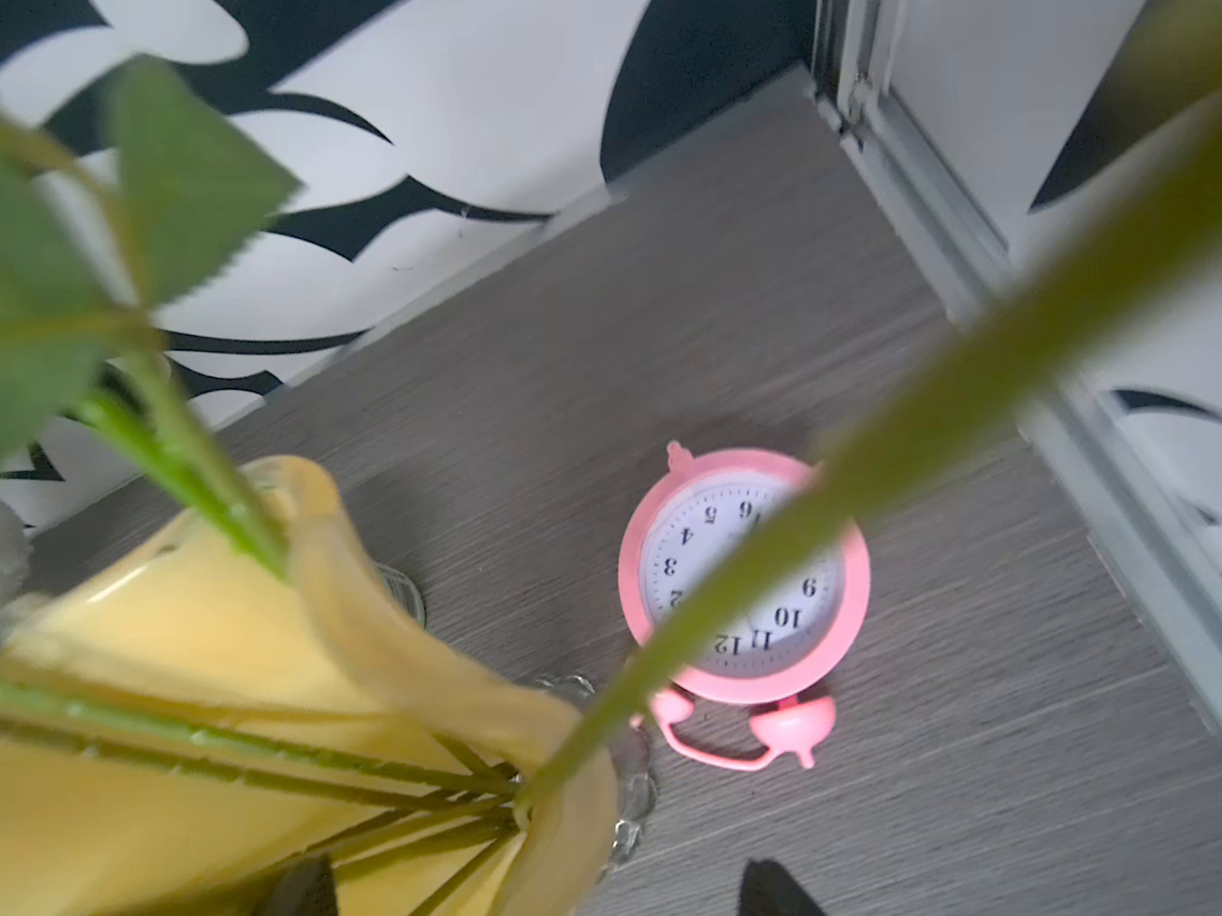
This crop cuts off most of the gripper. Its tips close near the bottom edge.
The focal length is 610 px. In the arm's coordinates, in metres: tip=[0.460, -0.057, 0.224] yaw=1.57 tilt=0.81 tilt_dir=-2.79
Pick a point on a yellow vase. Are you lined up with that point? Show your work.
Yellow vase: pixel (42, 840)
Where the gripper would land if it went straight down: (584, 874)
Offset right in the image: about -0.112 m
Offset up in the image: about 0.001 m
Image right, in the arm's axes = (cos(yaw), sin(yaw)) = (cos(1.57), sin(1.57)) = (0.001, 1.000)
Image up, in the arm's axes = (-sin(yaw), cos(yaw)) = (-1.000, 0.001)
Move = offset right * image right + offset up * image up = -0.112 * (0.001, 1.000) + 0.001 * (-1.000, 0.001) = (-0.001, -0.112) m
Target = tip + move = (0.460, -0.057) + (-0.001, -0.112) = (0.459, -0.169) m
Length of the move = sqrt((-0.001)^2 + (-0.112)^2) = 0.112 m
Lined up (within 0.02 m)? 0.112 >= 0.02, so no
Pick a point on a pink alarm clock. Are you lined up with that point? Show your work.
Pink alarm clock: pixel (716, 494)
Where the gripper would land if it went straight down: (584, 874)
Offset right in the image: about 0.012 m
Offset up in the image: about 0.121 m
Image right, in the arm's axes = (cos(yaw), sin(yaw)) = (cos(1.57), sin(1.57)) = (0.001, 1.000)
Image up, in the arm's axes = (-sin(yaw), cos(yaw)) = (-1.000, 0.001)
Move = offset right * image right + offset up * image up = 0.012 * (0.001, 1.000) + 0.121 * (-1.000, 0.001) = (-0.121, 0.012) m
Target = tip + move = (0.460, -0.057) + (-0.121, 0.012) = (0.339, -0.045) m
Length of the move = sqrt((-0.121)^2 + 0.012^2) = 0.122 m
Lined up (within 0.02 m)? 0.122 >= 0.02, so no
